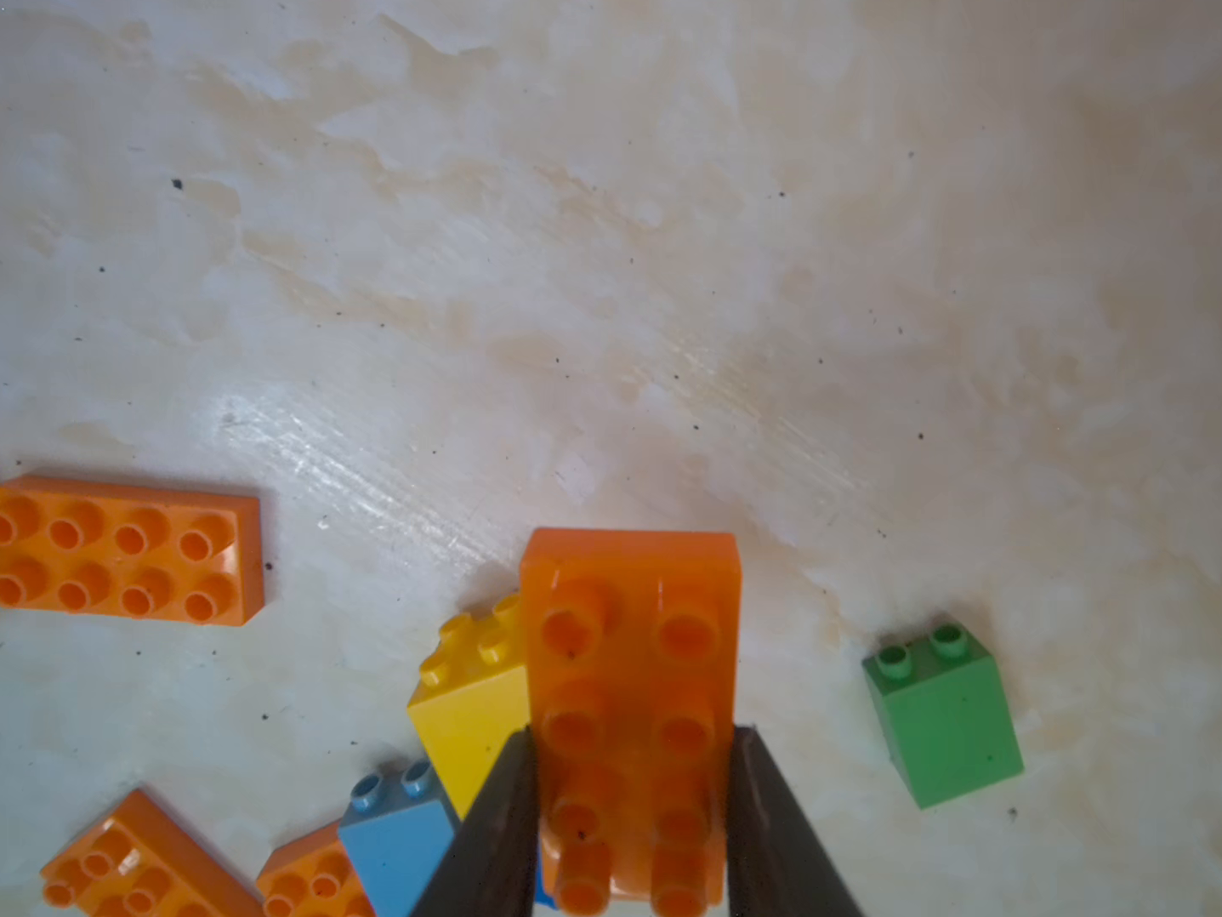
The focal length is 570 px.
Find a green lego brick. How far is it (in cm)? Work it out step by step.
Location: (936, 679)
Edges: (883, 735), (1003, 691)
Span in pixels = √((1003 − 883)² + (735 − 691)²) = 128 px
Physical span ≈ 3.5 cm
Depth = focal length × physical span ÷ span in pixels = 570 × 3.5 ÷ 128 = 15.6 cm
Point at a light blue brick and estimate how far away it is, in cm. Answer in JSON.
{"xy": [397, 828], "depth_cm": 16.3}
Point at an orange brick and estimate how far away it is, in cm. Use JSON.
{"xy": [125, 551], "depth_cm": 14.5}
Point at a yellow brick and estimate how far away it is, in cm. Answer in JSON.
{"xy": [471, 707], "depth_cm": 13.7}
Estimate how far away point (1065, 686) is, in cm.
17.8
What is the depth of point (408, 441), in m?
0.155
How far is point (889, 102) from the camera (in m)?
0.141
